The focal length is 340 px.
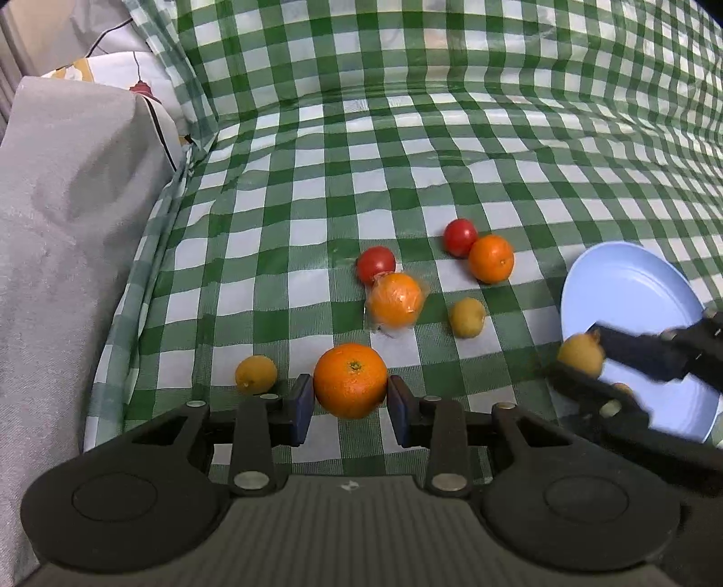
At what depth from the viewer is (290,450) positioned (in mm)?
201

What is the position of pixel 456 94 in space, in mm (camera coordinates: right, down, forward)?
(150, -299, 402)

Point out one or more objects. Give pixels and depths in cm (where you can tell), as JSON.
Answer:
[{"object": "little lemon", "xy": [256, 375], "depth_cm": 21.1}, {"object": "grey pillow", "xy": [68, 216]}, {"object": "small yellow fruit", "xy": [467, 317], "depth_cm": 22.5}, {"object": "checked cloth", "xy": [406, 149], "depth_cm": 34.9}]

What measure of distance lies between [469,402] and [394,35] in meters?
0.451

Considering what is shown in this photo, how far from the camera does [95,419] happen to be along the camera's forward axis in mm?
184

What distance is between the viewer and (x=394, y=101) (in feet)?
1.324

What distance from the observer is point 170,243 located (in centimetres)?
30.6

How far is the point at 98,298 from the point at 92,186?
103mm

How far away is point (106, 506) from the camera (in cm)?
4.2

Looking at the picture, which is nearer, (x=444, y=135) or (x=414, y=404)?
(x=414, y=404)

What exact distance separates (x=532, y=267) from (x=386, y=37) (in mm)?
356

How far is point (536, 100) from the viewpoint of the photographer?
0.393m

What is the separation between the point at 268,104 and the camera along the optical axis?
1.346 ft

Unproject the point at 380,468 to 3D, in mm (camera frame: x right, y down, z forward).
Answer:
(17, 105, 192)

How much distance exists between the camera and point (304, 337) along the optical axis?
24.6 centimetres

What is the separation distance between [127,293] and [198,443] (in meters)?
0.226

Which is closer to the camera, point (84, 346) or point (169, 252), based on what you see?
point (84, 346)

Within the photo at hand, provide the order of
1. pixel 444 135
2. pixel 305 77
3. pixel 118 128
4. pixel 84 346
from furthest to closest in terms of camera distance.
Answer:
1. pixel 305 77
2. pixel 444 135
3. pixel 118 128
4. pixel 84 346
